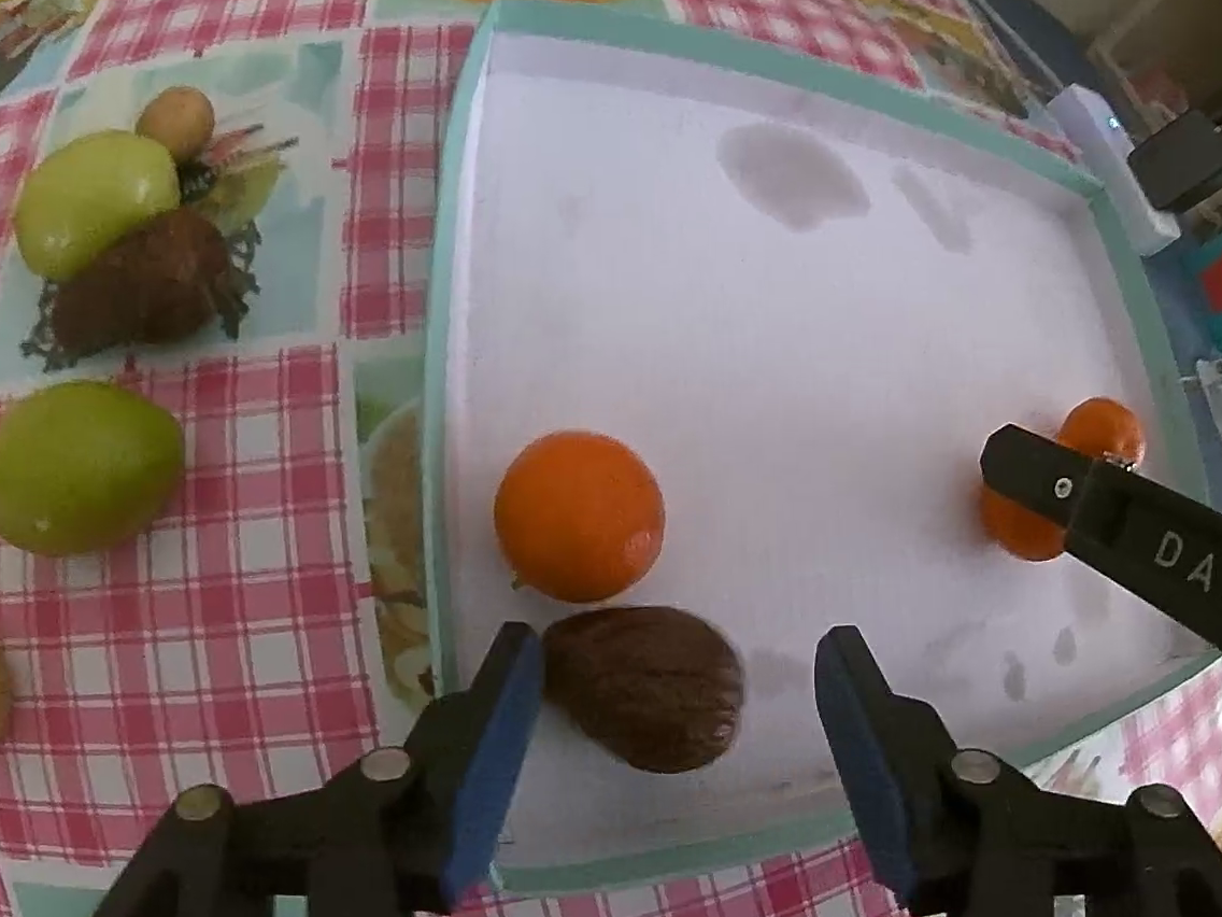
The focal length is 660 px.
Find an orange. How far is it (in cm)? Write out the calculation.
Location: (581, 515)
Edge pixels: (579, 431), (579, 603)
Size in pixels = 603 - 431 = 172 px
Actual size: about 3.5 cm
Depth = focal length * actual size / size in pixels = 660 * 3.5 / 172 = 13.4 cm
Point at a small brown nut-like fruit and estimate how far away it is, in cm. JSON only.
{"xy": [180, 116], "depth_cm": 12.9}
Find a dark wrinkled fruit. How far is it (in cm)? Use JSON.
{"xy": [647, 680], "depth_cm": 12.0}
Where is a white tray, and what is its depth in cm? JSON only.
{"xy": [813, 360], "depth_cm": 19.4}
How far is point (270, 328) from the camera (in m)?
0.14
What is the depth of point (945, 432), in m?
0.20
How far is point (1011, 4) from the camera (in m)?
0.40
